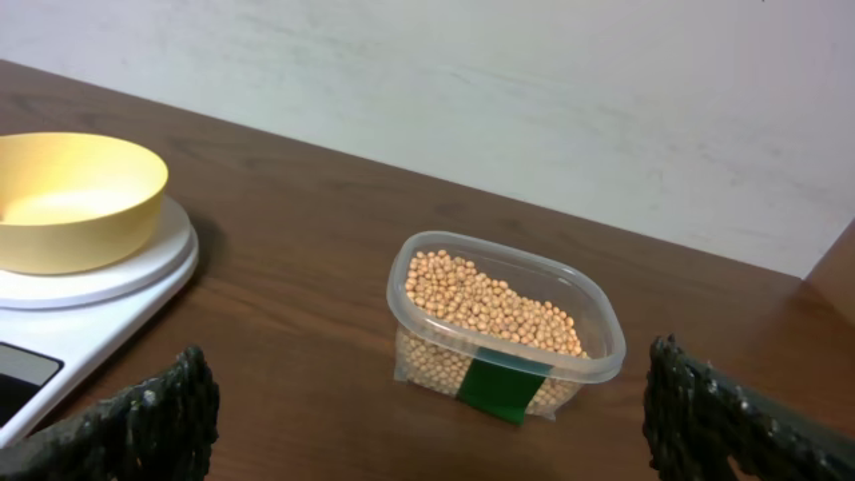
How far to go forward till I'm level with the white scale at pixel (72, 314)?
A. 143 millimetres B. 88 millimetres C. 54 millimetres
A.

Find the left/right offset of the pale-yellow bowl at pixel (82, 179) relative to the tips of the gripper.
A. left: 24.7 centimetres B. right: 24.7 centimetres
A.

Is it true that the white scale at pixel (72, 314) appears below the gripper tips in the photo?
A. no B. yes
A.

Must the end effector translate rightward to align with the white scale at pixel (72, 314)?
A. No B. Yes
A.

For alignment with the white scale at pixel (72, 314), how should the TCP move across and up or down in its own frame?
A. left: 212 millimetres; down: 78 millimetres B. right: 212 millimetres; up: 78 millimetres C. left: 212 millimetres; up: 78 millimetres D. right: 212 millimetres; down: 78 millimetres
A.

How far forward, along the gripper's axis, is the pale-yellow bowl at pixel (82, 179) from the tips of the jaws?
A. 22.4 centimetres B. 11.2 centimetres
A.

